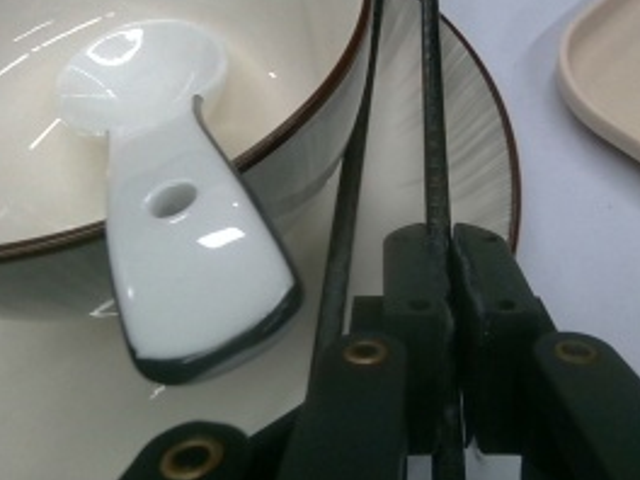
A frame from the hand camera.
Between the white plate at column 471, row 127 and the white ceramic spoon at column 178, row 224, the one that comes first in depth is the white ceramic spoon.
